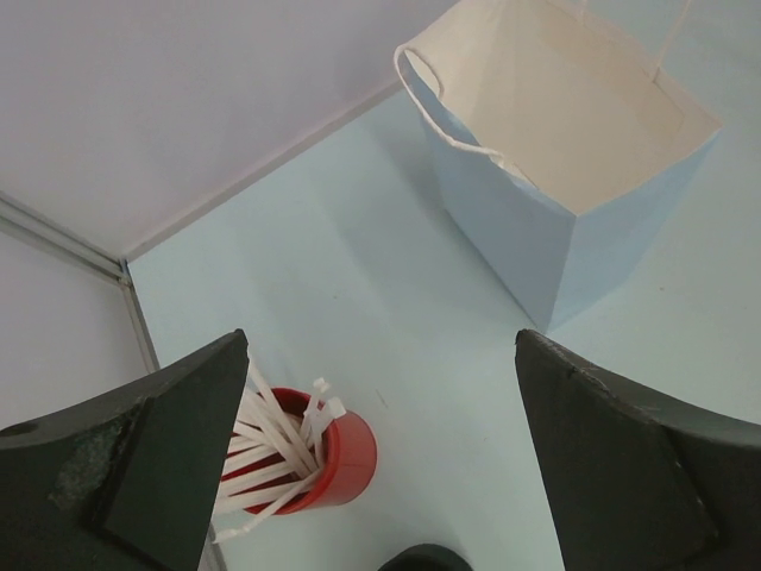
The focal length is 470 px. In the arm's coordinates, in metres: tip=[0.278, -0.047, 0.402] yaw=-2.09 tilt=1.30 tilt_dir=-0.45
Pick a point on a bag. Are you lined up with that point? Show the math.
Bag: pixel (566, 213)
Going straight down, the gripper lands at: (476, 445)
Error right in the picture ≈ 0.086 m
Error up in the picture ≈ 0.112 m
Picture right, in the arm's axes = (cos(yaw), sin(yaw)) = (cos(-2.09), sin(-2.09)) = (-0.496, -0.868)
Picture up, in the arm's axes = (-sin(yaw), cos(yaw)) = (0.868, -0.496)
Move = error right × picture right + error up × picture up = 0.086 × (-0.496, -0.868) + 0.112 × (0.868, -0.496) = (0.055, -0.130) m
Goal = tip + move = (0.278, -0.047) + (0.055, -0.130) = (0.333, -0.177) m
Length of the move = √(0.055² + (-0.130)²) = 0.141 m
Lined up (within 0.02 m)? 0.141 ≥ 0.02, so no
